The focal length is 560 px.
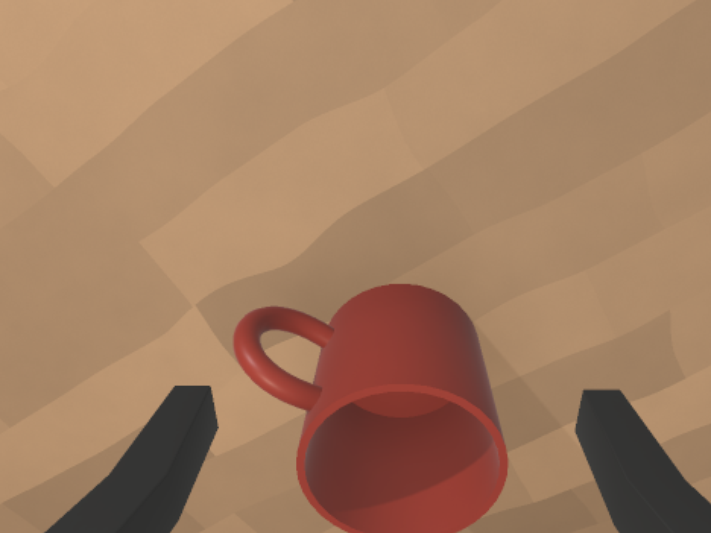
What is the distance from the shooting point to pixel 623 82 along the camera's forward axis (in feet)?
0.684

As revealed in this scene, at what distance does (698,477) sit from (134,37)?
0.337 m

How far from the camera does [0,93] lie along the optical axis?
228mm

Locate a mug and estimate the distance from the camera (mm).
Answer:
(389, 438), 259 mm

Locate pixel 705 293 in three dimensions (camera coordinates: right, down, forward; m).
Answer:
(0.158, 0.012, 0.240)

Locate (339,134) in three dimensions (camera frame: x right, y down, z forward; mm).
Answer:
(-6, -52, 224)

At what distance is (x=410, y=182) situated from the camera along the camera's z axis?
0.754 feet

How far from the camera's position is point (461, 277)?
9.64 inches

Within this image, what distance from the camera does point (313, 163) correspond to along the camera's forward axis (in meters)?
0.229

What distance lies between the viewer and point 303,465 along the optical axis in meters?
0.195

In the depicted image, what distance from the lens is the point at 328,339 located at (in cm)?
23.5

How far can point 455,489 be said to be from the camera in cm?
21.8
